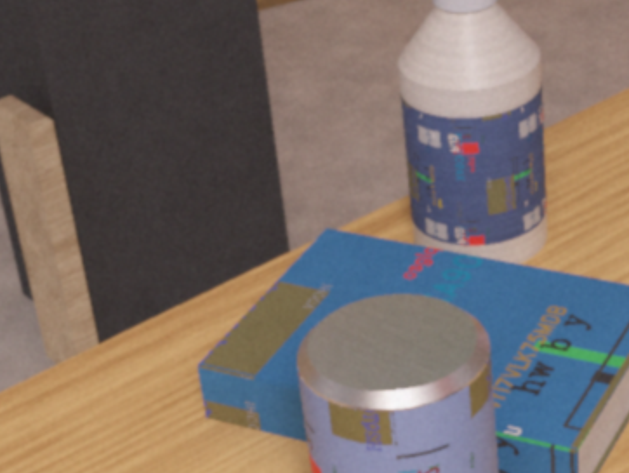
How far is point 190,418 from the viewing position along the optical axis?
0.791 metres

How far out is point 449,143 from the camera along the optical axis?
834 millimetres

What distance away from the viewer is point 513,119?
2.722 ft

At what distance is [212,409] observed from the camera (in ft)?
2.575

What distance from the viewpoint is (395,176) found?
8.652 ft

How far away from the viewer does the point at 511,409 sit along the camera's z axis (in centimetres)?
72.4

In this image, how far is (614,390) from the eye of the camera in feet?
2.388
